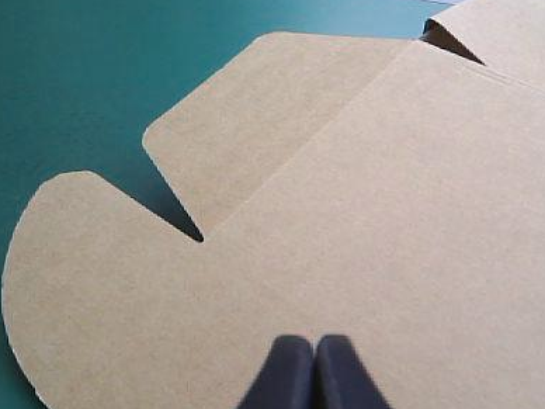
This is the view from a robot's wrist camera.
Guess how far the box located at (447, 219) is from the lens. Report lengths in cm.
roughly 32.8 cm
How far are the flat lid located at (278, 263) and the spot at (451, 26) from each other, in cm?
roughly 19.1 cm
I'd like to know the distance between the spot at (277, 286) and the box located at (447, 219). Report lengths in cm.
roughly 8.7 cm
